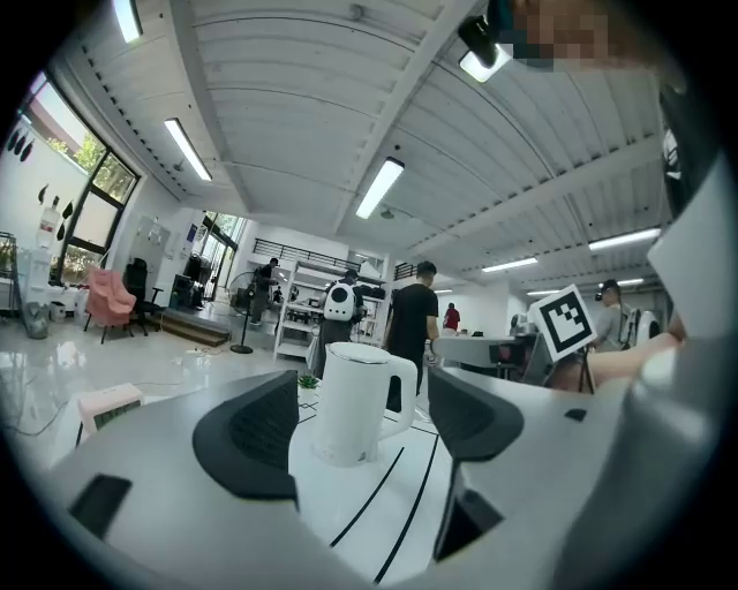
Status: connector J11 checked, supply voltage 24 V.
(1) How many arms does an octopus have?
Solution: An octopus has eight arms.
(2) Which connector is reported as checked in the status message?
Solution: The connector reported as checked is J11.
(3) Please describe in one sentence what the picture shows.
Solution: A fisheye view shows a white kettle on a white table between two black gripper jaws, with several people, shelves and chairs in a bright workshop behind it.
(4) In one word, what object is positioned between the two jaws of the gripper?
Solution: Kettle
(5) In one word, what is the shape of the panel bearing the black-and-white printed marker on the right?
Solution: Square
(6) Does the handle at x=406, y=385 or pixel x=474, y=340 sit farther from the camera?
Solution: The handle at x=406, y=385 is further away.
